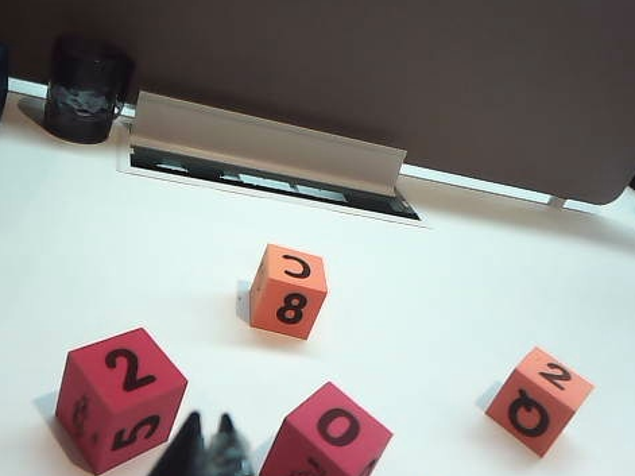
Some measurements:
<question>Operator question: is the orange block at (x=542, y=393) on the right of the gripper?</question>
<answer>yes</answer>
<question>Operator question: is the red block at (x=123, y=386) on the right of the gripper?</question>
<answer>no</answer>
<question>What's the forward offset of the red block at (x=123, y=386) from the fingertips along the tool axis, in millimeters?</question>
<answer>180mm in the pointing direction.</answer>
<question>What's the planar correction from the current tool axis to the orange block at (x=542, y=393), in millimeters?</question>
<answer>It's 213mm to the right and 277mm down.</answer>
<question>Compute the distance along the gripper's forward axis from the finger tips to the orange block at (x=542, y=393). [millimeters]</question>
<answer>269mm ahead.</answer>
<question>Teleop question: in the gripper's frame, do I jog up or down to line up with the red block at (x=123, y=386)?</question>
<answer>It's down in the gripper's frame.</answer>
